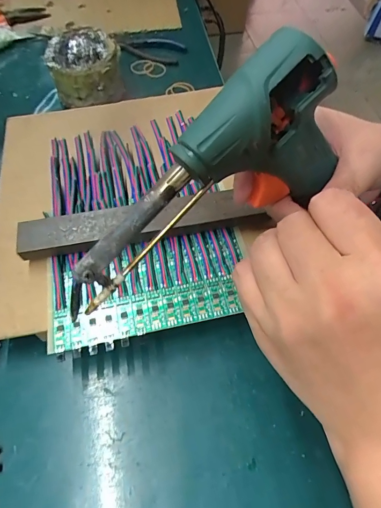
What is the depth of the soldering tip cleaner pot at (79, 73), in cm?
41.9
